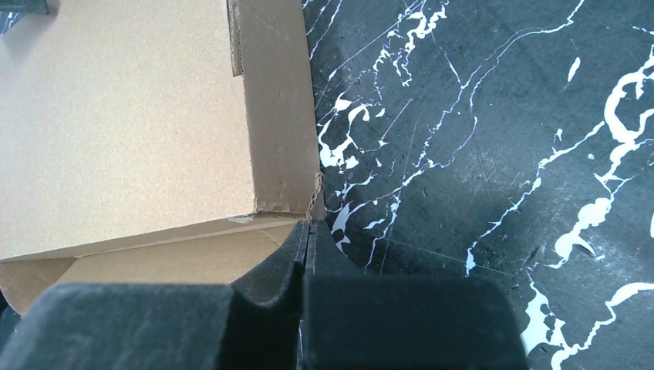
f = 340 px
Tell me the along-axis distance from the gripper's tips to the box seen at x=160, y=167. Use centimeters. 3.1 centimeters
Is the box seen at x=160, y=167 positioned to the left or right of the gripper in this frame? left
